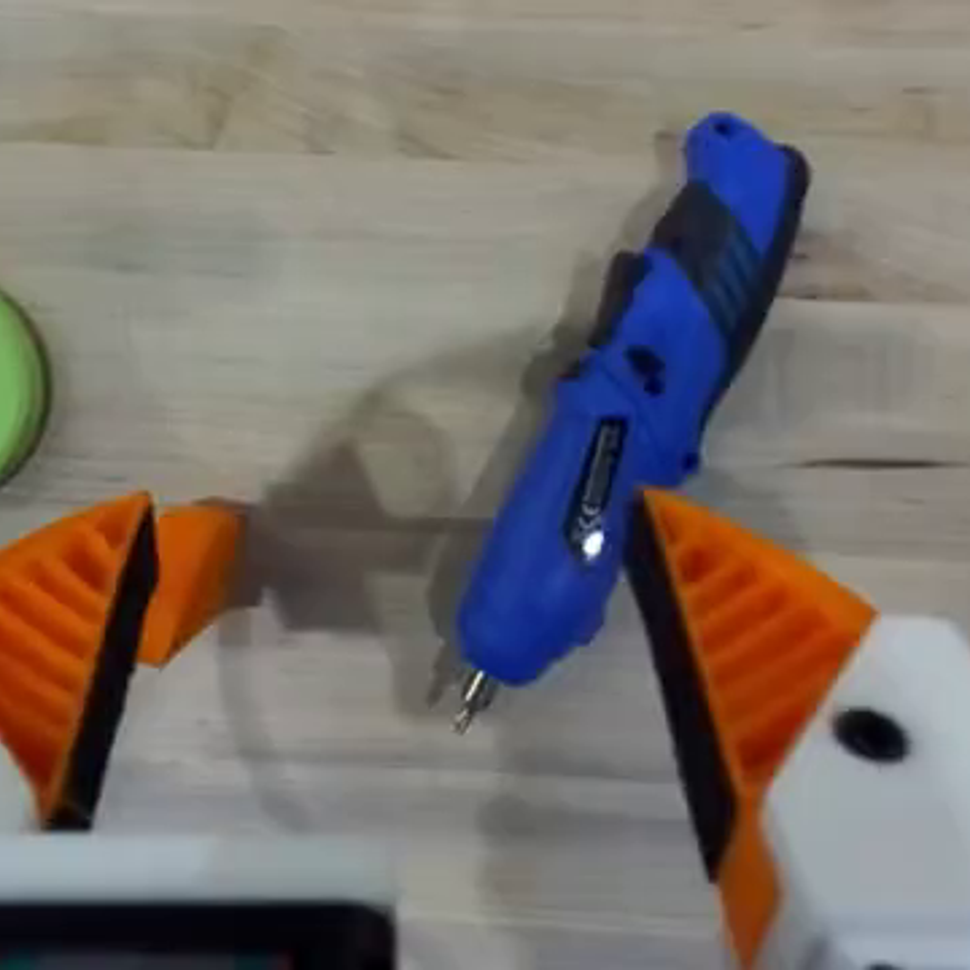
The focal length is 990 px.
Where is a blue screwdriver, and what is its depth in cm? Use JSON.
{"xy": [691, 292], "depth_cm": 32.1}
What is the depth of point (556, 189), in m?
0.358
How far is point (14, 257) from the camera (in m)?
0.367
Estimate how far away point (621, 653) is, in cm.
36.2
